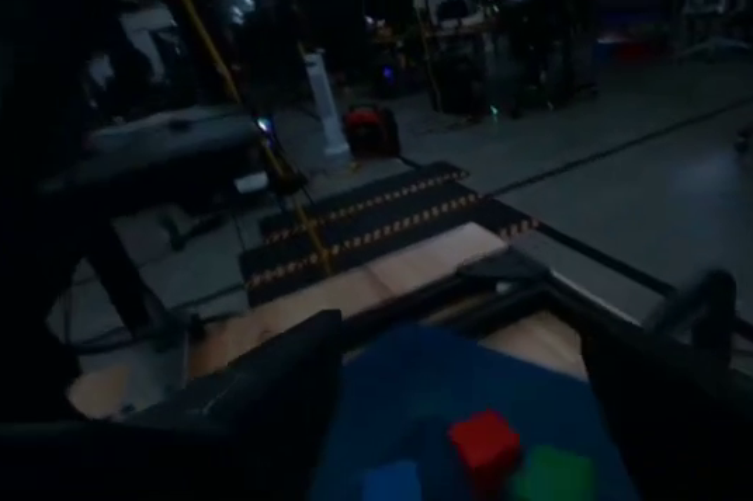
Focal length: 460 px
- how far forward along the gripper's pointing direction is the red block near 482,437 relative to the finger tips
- ~0.089 m
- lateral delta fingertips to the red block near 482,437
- Right: 0.020 m
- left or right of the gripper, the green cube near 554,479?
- Right
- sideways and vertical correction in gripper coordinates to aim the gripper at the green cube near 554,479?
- Right: 0.050 m, down: 0.117 m
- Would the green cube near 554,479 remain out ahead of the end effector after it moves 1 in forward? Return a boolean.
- True
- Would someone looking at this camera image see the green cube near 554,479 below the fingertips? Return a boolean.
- True
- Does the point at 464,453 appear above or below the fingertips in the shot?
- Below
